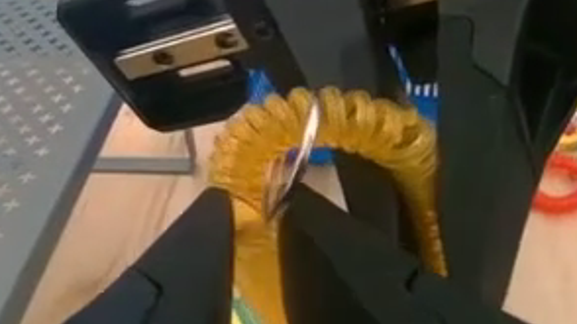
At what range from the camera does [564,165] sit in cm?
45.9

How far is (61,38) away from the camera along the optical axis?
13.36 inches

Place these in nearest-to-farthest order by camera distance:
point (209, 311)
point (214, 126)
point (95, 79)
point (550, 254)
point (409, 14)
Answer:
point (209, 311)
point (409, 14)
point (95, 79)
point (550, 254)
point (214, 126)

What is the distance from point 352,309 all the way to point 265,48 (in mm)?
82

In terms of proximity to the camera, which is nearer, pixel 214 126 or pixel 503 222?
pixel 503 222

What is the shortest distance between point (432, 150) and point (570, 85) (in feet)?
0.170

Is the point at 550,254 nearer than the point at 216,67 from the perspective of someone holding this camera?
No

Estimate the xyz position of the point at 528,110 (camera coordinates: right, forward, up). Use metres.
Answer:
(0.047, 0.132, 0.010)

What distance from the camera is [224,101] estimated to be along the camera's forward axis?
7.44 inches

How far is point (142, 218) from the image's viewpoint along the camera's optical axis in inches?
17.63

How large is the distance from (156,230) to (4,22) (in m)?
0.172

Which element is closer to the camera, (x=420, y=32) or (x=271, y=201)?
(x=271, y=201)

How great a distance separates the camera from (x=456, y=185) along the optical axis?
0.105 meters

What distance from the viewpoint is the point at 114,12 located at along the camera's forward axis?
15.8cm

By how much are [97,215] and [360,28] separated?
0.369m

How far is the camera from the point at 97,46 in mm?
166

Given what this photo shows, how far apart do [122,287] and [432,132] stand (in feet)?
0.207

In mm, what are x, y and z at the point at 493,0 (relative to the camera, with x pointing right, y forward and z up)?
(36, 115, 28)

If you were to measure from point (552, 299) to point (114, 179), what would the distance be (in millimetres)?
303

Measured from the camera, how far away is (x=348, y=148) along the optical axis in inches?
4.40

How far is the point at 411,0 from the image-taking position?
0.147 metres

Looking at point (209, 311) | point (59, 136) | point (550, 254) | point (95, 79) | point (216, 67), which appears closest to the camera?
point (209, 311)

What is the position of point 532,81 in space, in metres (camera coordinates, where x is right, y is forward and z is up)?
(0.049, 0.135, 0.017)
